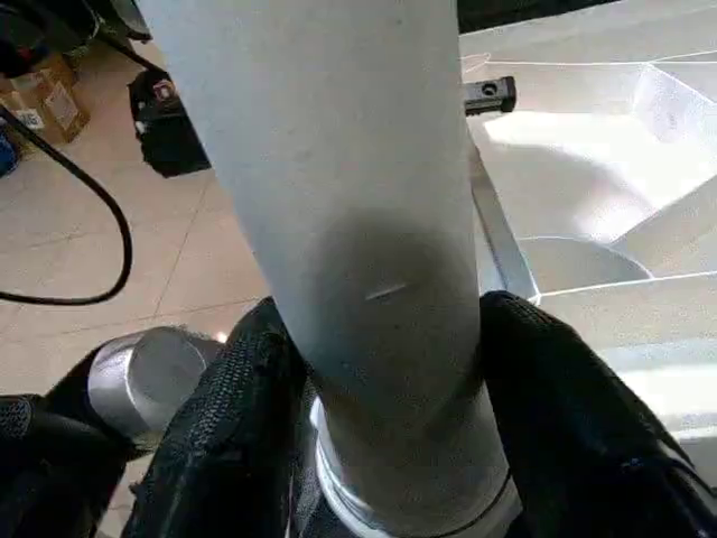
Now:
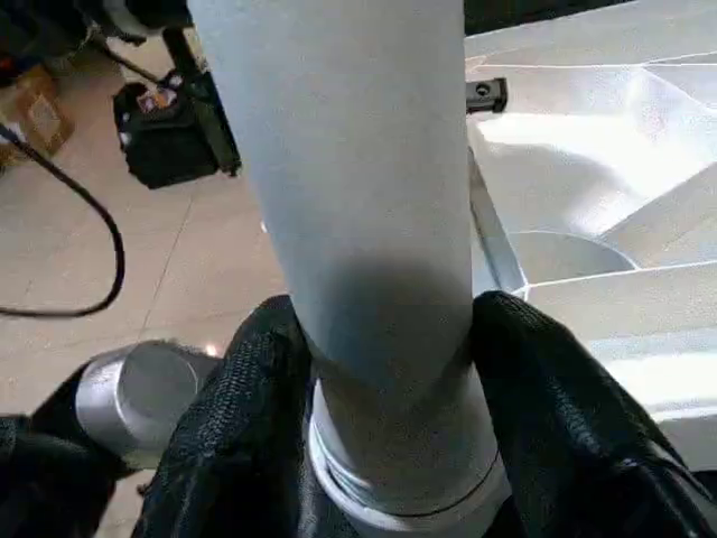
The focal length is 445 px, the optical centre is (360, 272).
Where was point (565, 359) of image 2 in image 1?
on the gripper
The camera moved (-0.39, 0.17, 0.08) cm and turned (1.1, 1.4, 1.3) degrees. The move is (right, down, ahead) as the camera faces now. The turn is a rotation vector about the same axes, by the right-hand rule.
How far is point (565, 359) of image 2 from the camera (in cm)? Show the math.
Same point in image 1: it moves with the camera, so can't triangulate
Estimated depth ~ 7.6 cm
